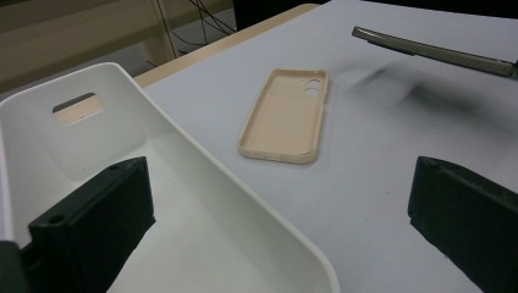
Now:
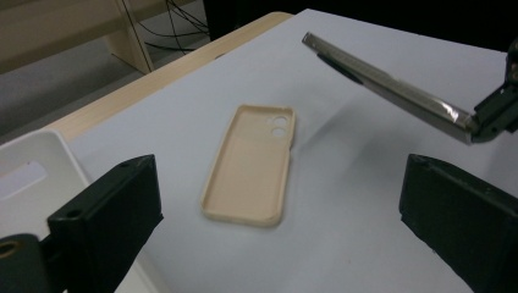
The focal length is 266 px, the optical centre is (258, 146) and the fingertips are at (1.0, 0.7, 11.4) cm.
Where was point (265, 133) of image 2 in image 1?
[299, 92]
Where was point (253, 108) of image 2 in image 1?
[287, 72]
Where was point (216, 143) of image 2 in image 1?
[251, 100]
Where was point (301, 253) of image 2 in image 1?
[337, 185]
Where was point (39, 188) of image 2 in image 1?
[96, 121]
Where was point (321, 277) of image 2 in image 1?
[358, 205]
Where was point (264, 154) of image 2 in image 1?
[298, 108]
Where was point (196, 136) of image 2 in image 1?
[231, 95]
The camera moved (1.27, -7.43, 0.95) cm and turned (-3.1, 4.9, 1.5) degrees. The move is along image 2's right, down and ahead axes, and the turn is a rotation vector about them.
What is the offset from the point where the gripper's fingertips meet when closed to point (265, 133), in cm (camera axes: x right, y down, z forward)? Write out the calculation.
Match in image 1: (299, 92)
Lens distortion: small
Without the rotation = (299, 92) rotated by (3.1, -4.9, -1.5) degrees = (275, 77)
Parallax in y = 77 - 133 = -56 px
Pixels from centre = 77 - 146 = -69 px
Depth = (focal length * move down - pixels from centre * move ahead) / parallax = (266 * (-7.43) - (-69) * 0.95) / (-56) = (-1976.38 - (-65.55)) / (-56) = -1910.83 / (-56) = 34.1 cm
Right of the camera = (x - centre x) * depth / focal length = (265 - 258) * 34.1 / 266 = 0.9 cm
Down from the camera = (y - centre y) * depth / focal length = (133 - 146) * 34.1 / 266 = -1.7 cm
Offset = (right, down, depth) - fingertips = (0.9, -1.7, 34.1) - (1.0, 0.7, 11.4) = (-0.1, -2.4, 22.7) cm
Between the fingers? no
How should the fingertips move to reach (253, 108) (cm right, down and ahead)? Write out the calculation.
Match in image 1: (287, 72)
Lens distortion: small
Without the rotation = (287, 72) rotated by (3.1, -4.9, -1.5) degrees = (262, 56)
Parallax in y = 56 - 108 = -52 px
Pixels from centre = 56 - 146 = -90 px
Depth = (focal length * move down - pixels from centre * move ahead) / parallax = (266 * (-7.43) - (-90) * 0.95) / (-52) = (-1976.38 - (-85.5)) / (-52) = -1890.88 / (-52) = 36.4 cm
Right of the camera = (x - centre x) * depth / focal length = (253 - 258) * 36.4 / 266 = -0.7 cm
Down from the camera = (y - centre y) * depth / focal length = (108 - 146) * 36.4 / 266 = -5.2 cm
Offset = (right, down, depth) - fingertips = (-0.7, -5.2, 36.4) - (1.0, 0.7, 11.4) = (-1.7, -5.9, 25.0) cm
Between the fingers? no
